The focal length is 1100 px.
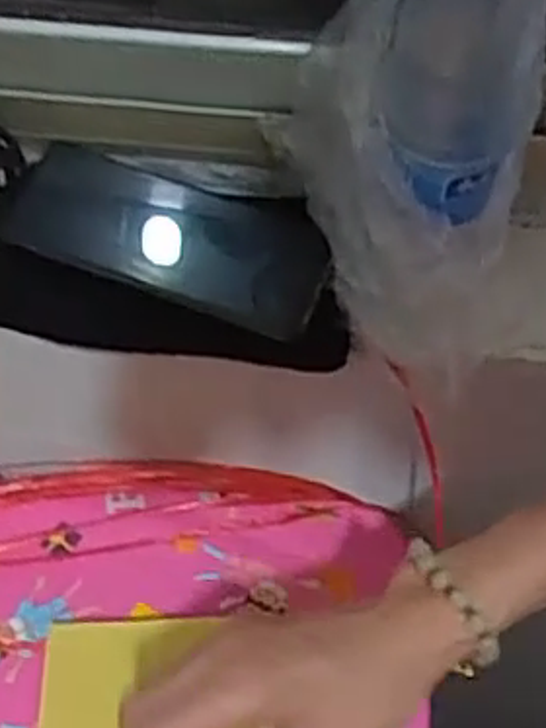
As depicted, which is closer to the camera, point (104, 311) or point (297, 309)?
point (104, 311)

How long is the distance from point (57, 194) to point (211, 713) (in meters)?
0.346

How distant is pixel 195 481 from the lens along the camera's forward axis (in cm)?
68.4

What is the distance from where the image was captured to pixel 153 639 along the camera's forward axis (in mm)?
603

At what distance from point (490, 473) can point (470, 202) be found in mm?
156

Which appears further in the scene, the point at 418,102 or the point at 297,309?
the point at 297,309

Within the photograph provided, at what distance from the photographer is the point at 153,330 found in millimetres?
576

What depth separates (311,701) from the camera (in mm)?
412

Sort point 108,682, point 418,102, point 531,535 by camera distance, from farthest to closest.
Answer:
point 108,682, point 418,102, point 531,535

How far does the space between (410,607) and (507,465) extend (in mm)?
200

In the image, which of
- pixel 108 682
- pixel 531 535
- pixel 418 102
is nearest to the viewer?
pixel 531 535

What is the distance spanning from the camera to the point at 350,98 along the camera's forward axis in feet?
1.809

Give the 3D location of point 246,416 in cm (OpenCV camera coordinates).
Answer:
(-1.6, 3.2, 67.5)

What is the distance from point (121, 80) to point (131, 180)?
5.8 centimetres

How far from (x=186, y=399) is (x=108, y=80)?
0.184 meters

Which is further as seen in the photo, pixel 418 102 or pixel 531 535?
pixel 418 102

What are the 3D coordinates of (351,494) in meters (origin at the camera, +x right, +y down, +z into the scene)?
(0.051, 0.085, 0.713)

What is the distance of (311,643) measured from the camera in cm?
42.5

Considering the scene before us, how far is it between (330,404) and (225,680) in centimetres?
28.6

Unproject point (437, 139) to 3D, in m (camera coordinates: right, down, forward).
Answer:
(0.077, -0.104, 0.530)

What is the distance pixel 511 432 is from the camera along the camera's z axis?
0.608 meters

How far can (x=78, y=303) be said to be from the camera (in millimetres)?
576

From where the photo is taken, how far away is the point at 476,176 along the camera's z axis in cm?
54.2
